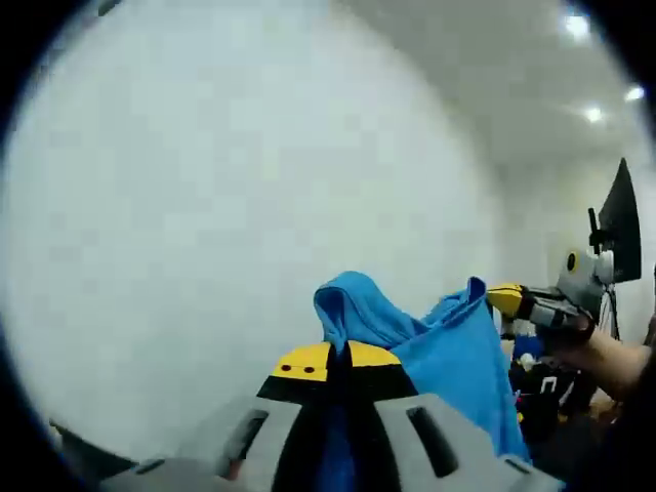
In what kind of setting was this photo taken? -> It was taken indoors, in a pale room with bright ceiling lights.
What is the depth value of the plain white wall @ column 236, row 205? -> 11.7 in
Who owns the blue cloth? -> The photo cannot show that.
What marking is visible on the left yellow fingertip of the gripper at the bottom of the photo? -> The left yellow fingertip bears small dark spots.
